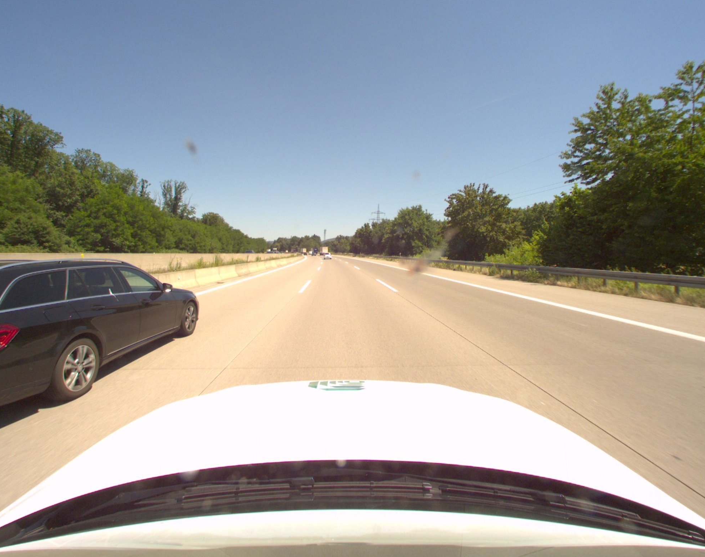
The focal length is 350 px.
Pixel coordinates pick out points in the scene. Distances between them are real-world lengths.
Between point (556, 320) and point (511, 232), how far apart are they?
3072 cm

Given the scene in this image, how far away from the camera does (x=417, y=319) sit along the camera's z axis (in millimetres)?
7921

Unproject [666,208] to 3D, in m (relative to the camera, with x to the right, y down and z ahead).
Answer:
(13.06, -2.94, 15.17)

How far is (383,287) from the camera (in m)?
14.9

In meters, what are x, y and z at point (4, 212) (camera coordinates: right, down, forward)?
(-38.59, -7.20, 35.69)

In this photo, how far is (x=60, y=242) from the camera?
3611 centimetres

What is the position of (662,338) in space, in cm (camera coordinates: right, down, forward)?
(518, 97, 628)

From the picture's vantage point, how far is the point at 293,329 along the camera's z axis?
6920 millimetres

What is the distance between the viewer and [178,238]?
244ft

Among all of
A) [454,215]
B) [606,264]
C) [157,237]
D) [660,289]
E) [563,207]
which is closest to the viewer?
[660,289]

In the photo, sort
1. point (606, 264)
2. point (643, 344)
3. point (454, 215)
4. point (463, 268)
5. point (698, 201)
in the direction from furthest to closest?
1. point (454, 215)
2. point (463, 268)
3. point (606, 264)
4. point (698, 201)
5. point (643, 344)

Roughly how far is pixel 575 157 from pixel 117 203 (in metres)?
52.3

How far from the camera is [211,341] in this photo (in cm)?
615

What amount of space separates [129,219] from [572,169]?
54400 millimetres

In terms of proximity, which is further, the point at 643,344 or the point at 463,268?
the point at 463,268

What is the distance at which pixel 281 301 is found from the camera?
36.0ft

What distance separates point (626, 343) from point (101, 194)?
55965mm

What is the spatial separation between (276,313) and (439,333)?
418 cm

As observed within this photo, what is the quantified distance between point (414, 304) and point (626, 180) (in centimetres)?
1221

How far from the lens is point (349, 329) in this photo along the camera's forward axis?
6.98m

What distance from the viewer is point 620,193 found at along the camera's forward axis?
1739 cm

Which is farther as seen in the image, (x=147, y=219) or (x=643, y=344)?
(x=147, y=219)

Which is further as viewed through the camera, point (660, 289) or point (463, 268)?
point (463, 268)
